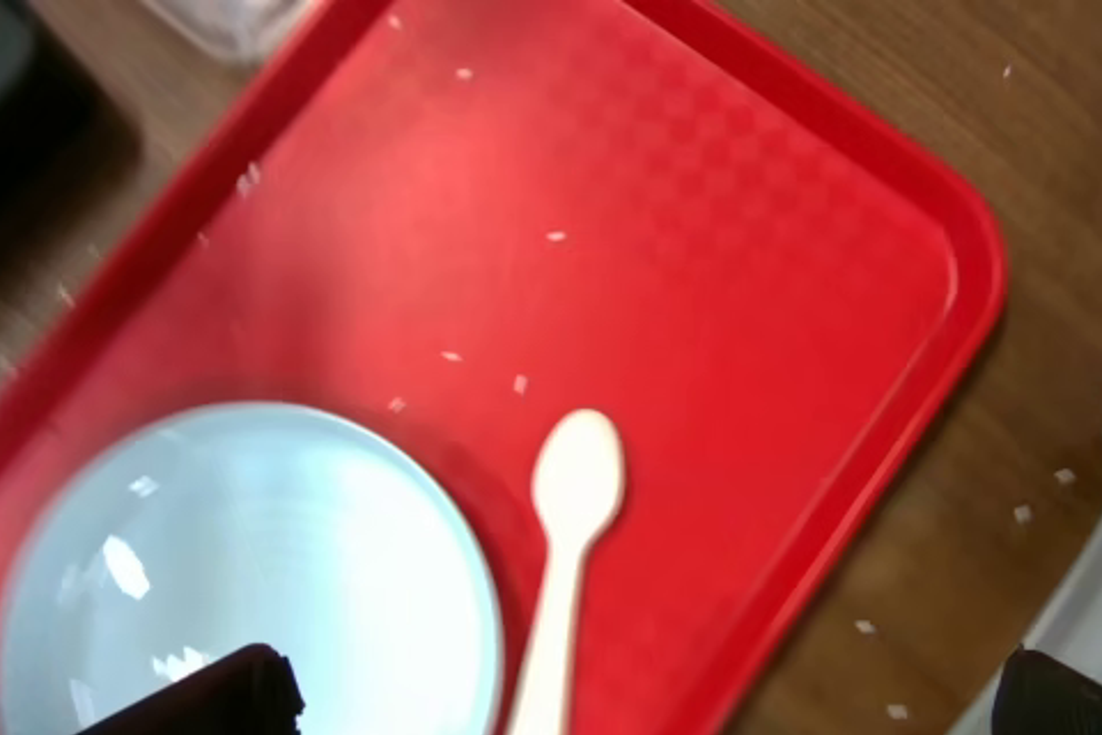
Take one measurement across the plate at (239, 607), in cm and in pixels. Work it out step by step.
Physical size ≈ 18.8 cm
Edges: (21, 552), (498, 670)
Size in pixels = √((498 − 21)² + (670 − 552)²) = 491 px
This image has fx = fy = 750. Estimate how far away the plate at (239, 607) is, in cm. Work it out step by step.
Distance from the camera = focal length × physical size / size in pixels = 750 × 18.8 / 491 = 28.7 cm
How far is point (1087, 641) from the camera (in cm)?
24.4
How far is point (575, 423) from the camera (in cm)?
30.0
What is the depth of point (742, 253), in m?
0.311
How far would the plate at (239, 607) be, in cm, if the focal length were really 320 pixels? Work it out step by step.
Distance from the camera = focal length × physical size / size in pixels = 320 × 18.8 / 491 = 12.3 cm
